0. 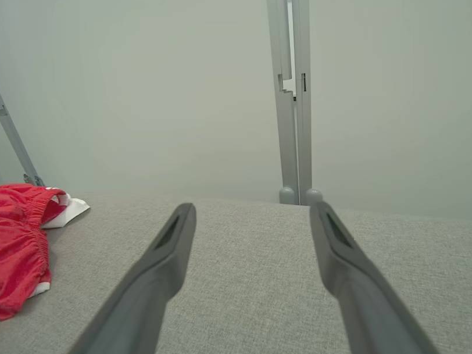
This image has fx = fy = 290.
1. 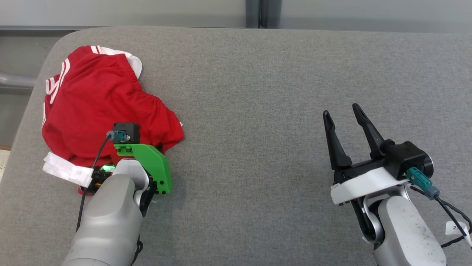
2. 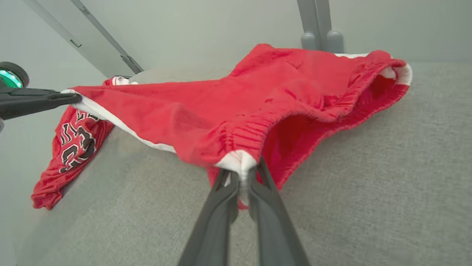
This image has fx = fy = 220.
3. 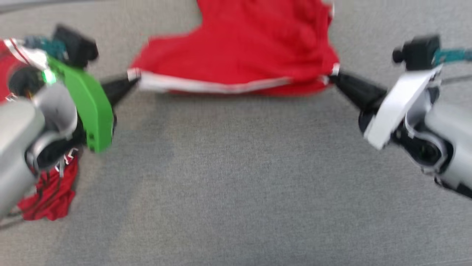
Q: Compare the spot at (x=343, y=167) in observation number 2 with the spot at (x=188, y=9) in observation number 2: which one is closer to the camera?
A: The spot at (x=343, y=167) in observation number 2
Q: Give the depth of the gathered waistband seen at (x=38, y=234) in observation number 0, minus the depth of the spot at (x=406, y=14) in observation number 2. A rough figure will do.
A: -0.09 metres
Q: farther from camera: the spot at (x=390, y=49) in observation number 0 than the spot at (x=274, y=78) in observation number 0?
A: No
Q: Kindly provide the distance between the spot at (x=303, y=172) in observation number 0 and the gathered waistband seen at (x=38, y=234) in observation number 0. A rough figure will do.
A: About 0.52 metres
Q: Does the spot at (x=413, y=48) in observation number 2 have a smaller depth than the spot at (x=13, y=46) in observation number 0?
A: Yes
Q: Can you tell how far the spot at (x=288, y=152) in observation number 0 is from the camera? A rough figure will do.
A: About 0.67 metres
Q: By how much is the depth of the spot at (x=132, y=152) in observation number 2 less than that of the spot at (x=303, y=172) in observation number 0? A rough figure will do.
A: 0.32 metres
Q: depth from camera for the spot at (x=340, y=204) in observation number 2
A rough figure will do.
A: About 0.18 metres
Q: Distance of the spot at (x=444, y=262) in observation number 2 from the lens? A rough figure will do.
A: About 0.13 metres
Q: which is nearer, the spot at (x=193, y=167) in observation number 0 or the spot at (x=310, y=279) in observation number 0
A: The spot at (x=310, y=279) in observation number 0
